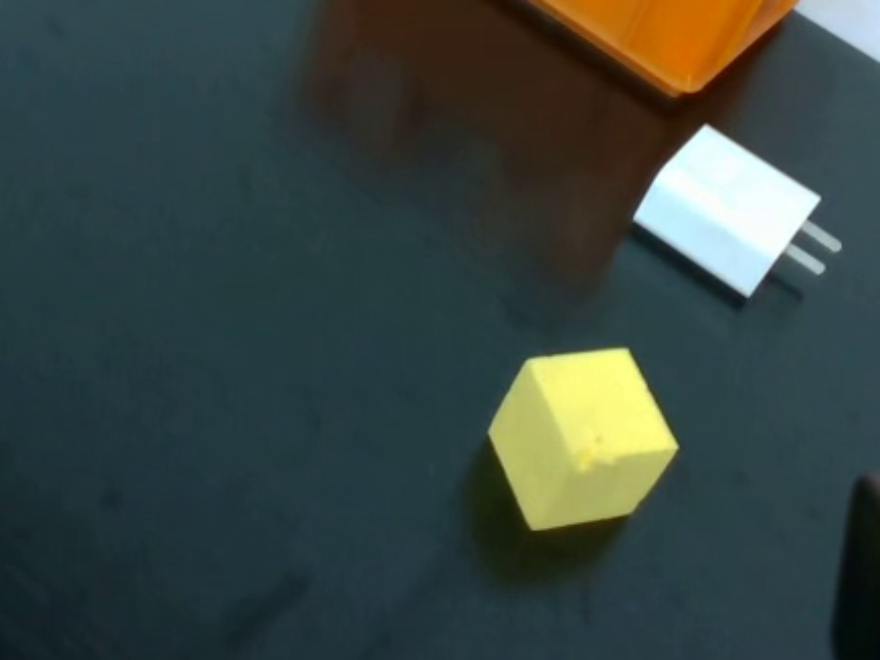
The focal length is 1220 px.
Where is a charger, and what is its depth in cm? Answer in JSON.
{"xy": [725, 211], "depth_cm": 43.6}
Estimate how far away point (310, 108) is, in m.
0.452
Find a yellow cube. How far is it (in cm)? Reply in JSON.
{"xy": [583, 440], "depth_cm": 33.2}
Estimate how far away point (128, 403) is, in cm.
34.0
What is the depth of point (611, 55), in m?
0.531
